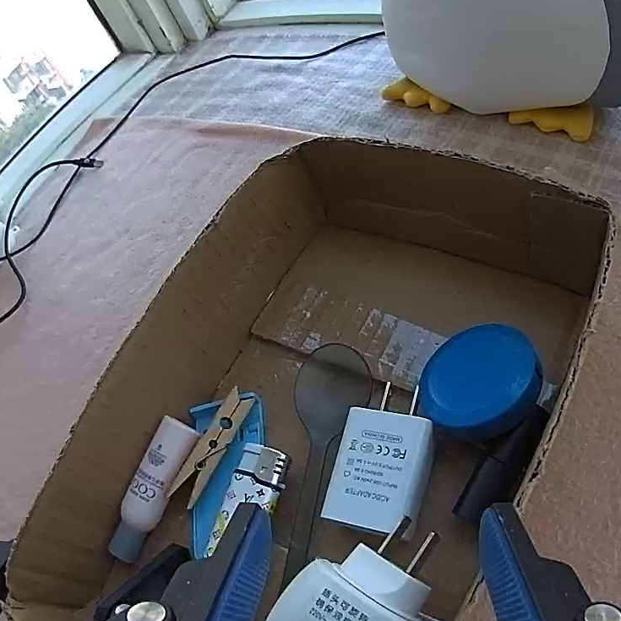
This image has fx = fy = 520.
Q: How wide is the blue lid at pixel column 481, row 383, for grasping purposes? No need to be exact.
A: Best guess: 5 cm.
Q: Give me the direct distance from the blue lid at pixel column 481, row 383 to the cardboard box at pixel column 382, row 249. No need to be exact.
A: About 11 cm, straight-line.
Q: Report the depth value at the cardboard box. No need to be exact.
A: About 27 cm from the camera.
